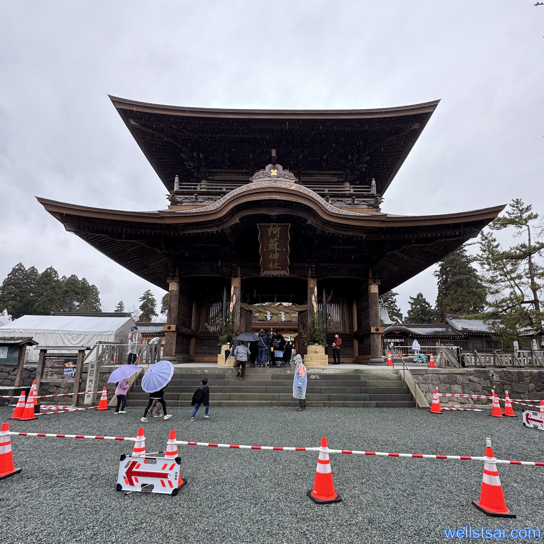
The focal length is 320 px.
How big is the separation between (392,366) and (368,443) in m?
5.93

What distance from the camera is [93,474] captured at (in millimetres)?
4207

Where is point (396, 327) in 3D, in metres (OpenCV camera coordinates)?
(10.55, 4.67, 26.84)

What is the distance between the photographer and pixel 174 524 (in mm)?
3049

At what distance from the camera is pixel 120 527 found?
118 inches

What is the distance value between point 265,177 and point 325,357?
22.9 feet

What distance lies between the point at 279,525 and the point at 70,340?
858 inches

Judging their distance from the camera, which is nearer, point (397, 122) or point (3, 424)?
point (3, 424)

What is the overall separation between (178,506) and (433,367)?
10.5m

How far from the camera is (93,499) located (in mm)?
3518

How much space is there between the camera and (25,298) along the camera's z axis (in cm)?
4281

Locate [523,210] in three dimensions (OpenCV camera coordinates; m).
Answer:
(20.49, -4.99, 25.88)

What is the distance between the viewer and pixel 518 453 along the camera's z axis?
17.5 feet

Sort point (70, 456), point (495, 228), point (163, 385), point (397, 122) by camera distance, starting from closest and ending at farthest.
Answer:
point (70, 456) < point (163, 385) < point (397, 122) < point (495, 228)

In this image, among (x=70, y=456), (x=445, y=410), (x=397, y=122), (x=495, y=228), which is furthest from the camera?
(x=495, y=228)

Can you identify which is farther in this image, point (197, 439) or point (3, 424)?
point (197, 439)

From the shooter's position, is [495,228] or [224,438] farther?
[495,228]

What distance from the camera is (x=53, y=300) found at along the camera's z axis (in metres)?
43.3

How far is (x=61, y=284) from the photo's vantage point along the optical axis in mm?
47875

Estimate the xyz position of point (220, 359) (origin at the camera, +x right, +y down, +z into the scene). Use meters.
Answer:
(-1.84, 3.14, 11.34)

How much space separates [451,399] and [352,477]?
7.36 m

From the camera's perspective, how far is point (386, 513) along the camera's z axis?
10.8 feet

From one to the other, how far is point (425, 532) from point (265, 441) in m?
3.08
